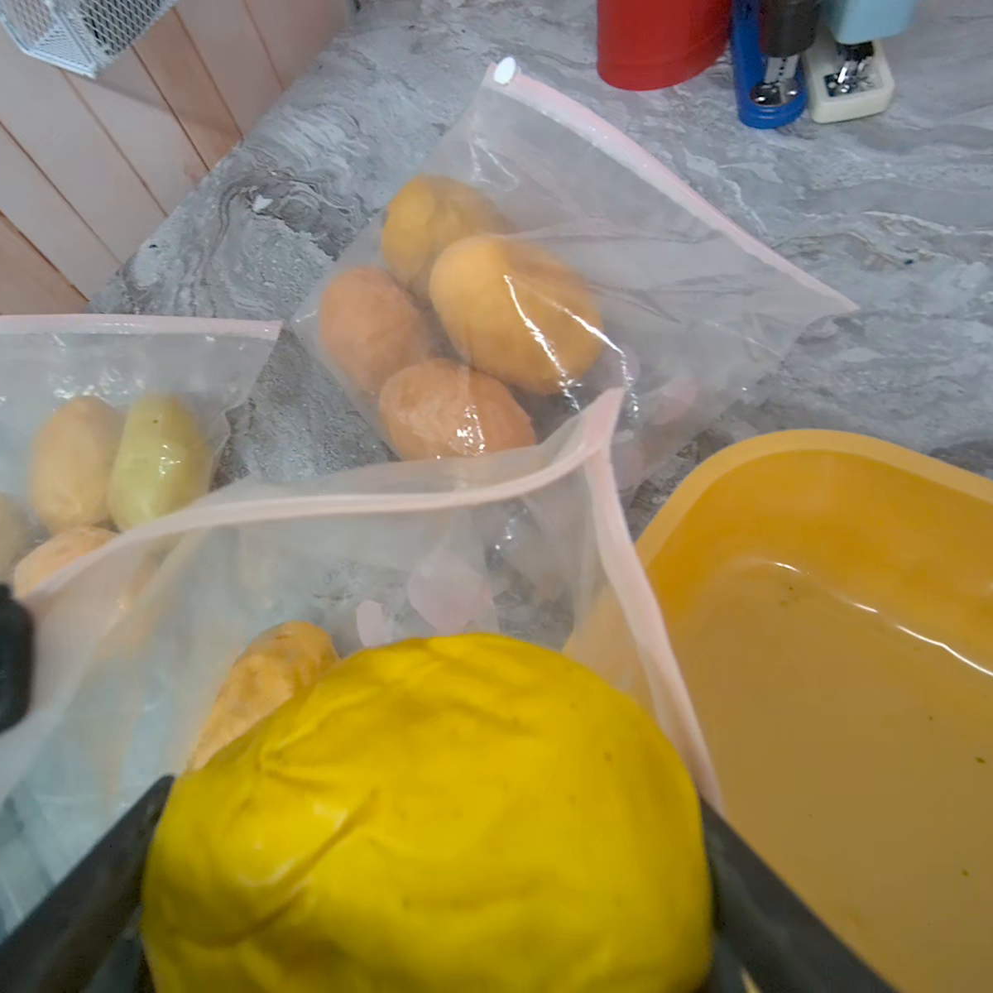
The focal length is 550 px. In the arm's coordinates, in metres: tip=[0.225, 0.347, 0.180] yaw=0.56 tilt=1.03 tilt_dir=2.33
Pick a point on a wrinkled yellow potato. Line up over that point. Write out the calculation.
Wrinkled yellow potato: pixel (431, 755)
Where the gripper would land: (421, 806)
Offset right in the picture ≈ 0.012 m
Offset up in the picture ≈ 0.004 m
Picture right, in the arm's axes = (cos(yaw), sin(yaw)) = (cos(0.56), sin(0.56)) = (0.847, 0.531)
Picture up, in the arm's axes = (-sin(yaw), cos(yaw)) = (-0.531, 0.847)
Move = offset right × picture right + offset up × picture up = 0.012 × (0.847, 0.531) + 0.004 × (-0.531, 0.847) = (0.008, 0.010) m
Goal = tip + move = (0.225, 0.347) + (0.008, 0.010) = (0.233, 0.357) m
Distance to move = √(0.008² + 0.010²) = 0.013 m
Lined up before the move (within 0.02 m)? 0.013 < 0.02, so yes
